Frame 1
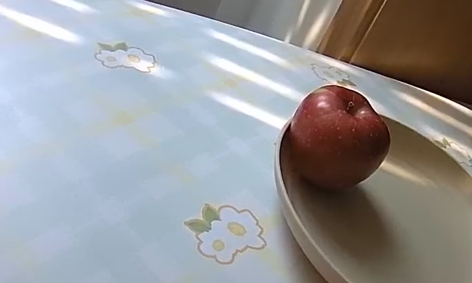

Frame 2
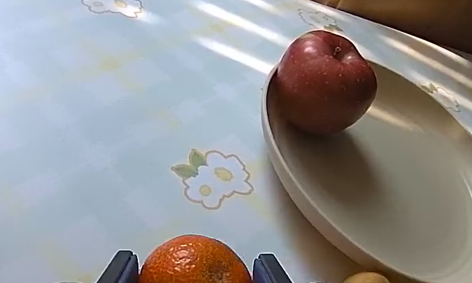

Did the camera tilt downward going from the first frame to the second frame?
Yes
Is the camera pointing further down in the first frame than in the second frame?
No
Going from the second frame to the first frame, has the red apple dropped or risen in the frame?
Dropped
